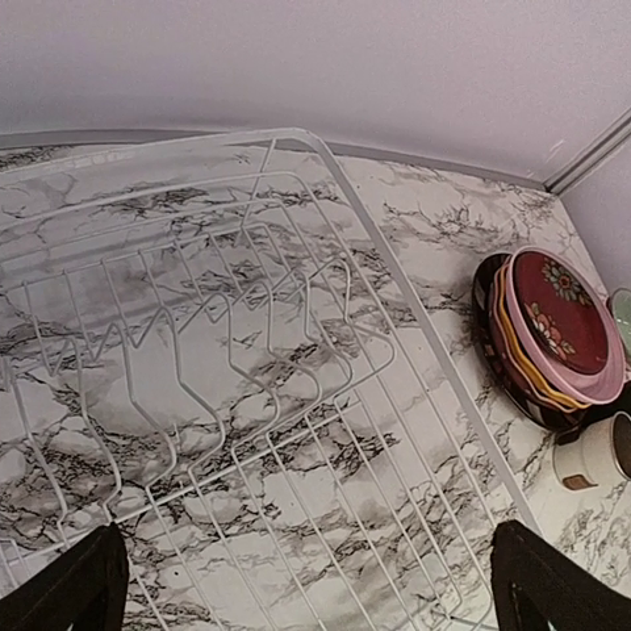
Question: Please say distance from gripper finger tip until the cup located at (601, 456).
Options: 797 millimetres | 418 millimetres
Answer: 418 millimetres

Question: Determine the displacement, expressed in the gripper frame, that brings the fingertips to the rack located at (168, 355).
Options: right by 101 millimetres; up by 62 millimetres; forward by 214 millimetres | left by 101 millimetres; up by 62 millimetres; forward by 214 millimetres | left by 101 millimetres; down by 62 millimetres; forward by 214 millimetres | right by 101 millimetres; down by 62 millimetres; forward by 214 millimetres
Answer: left by 101 millimetres; down by 62 millimetres; forward by 214 millimetres

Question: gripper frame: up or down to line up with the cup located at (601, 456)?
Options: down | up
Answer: down

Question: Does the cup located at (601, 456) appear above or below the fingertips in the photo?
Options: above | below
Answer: above

